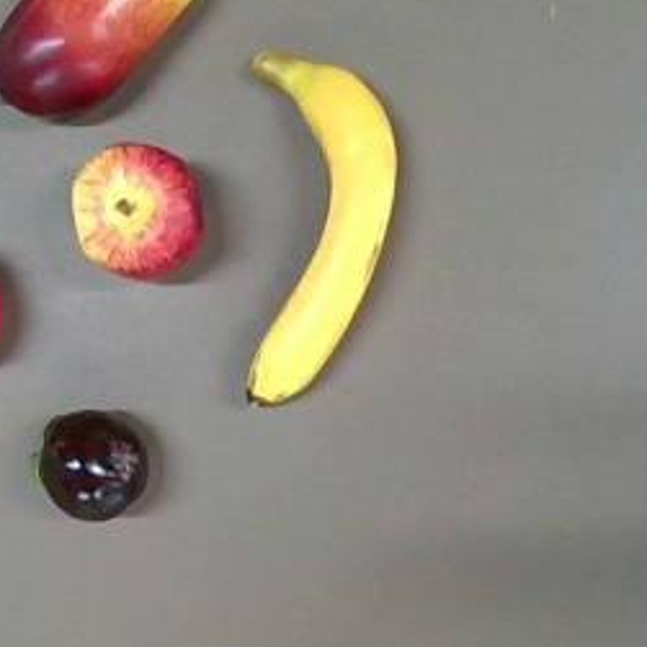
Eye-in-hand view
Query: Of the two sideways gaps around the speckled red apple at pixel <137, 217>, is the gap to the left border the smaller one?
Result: Yes.
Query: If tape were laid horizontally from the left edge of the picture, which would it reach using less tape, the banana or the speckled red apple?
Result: The speckled red apple.
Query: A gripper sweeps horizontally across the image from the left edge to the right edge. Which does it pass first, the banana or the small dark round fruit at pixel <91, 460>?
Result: The small dark round fruit.
